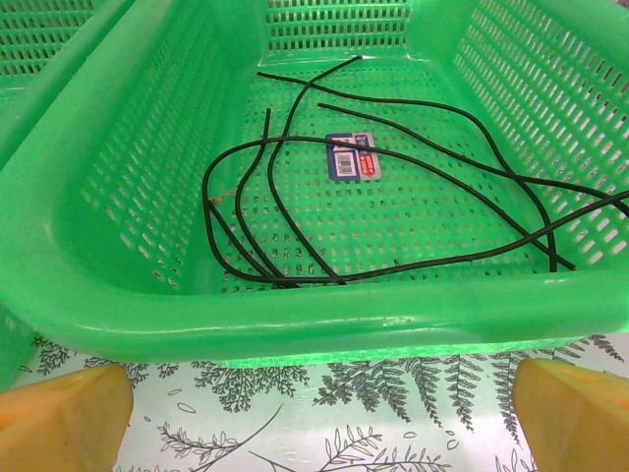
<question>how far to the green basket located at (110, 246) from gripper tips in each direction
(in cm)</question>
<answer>Left by 7.7 cm, then up by 0.8 cm, then forward by 5.8 cm.</answer>
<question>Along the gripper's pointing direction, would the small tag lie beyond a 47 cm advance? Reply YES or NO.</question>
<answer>NO.</answer>
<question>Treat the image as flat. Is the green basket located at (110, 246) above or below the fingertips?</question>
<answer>Above.</answer>
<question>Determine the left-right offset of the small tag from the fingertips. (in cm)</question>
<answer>Right by 2.2 cm.</answer>
